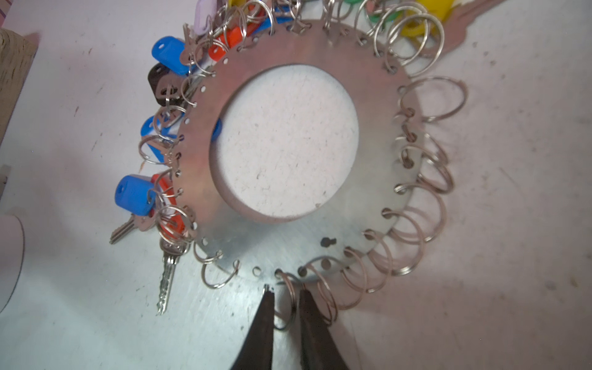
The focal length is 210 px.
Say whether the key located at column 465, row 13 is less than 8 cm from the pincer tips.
no
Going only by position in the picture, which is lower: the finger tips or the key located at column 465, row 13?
the finger tips
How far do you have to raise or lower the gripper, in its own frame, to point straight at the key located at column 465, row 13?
up 11.2 cm
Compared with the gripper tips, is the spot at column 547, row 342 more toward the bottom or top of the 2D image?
bottom
